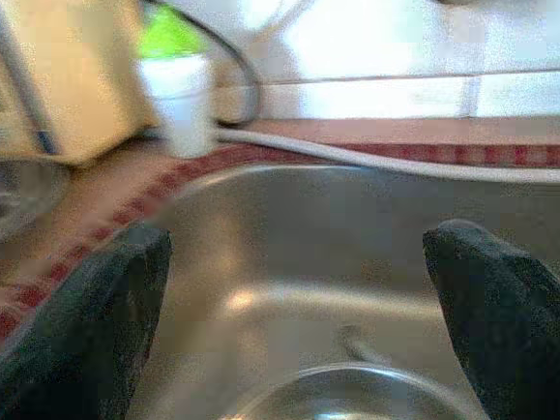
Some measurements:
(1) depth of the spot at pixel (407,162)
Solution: Roughly 28.9 cm
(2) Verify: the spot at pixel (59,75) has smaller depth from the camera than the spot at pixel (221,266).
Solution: Yes
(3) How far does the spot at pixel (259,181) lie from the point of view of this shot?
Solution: Roughly 32.3 cm
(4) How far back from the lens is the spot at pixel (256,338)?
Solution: Roughly 33.5 cm
